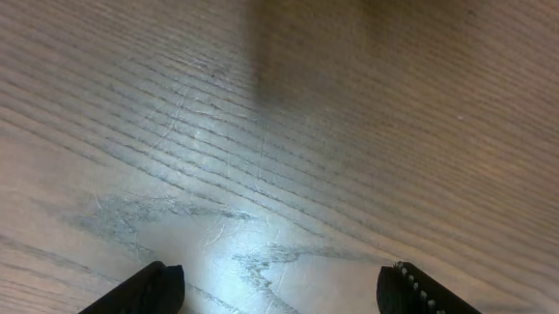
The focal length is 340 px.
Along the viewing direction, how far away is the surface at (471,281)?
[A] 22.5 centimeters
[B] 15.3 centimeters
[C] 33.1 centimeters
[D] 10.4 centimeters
A

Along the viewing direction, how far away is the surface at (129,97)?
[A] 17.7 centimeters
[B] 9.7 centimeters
A

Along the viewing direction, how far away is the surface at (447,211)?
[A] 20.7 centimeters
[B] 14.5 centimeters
A

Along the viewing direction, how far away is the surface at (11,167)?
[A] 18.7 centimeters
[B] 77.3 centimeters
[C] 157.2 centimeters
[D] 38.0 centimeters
A

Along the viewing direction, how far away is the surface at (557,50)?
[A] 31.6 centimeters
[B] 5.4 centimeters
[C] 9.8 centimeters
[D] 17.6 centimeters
D

